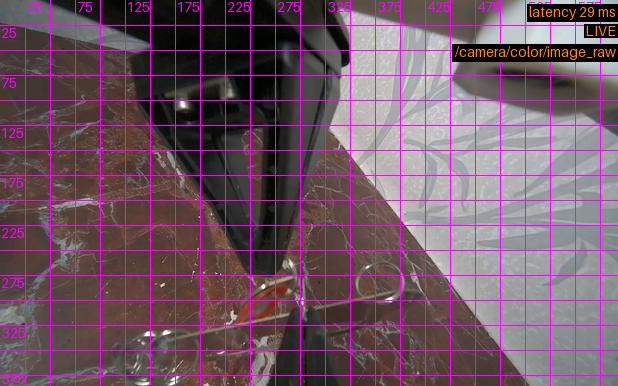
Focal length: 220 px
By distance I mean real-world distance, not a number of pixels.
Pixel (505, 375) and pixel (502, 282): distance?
158 millimeters
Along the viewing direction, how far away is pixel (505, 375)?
403 millimeters
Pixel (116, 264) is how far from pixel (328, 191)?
382 millimeters
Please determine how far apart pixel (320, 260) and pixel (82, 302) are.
296 millimeters
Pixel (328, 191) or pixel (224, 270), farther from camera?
pixel (328, 191)
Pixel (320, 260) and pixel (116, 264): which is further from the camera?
pixel (320, 260)
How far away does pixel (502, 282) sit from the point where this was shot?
460 millimeters
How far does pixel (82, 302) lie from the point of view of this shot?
213 millimeters
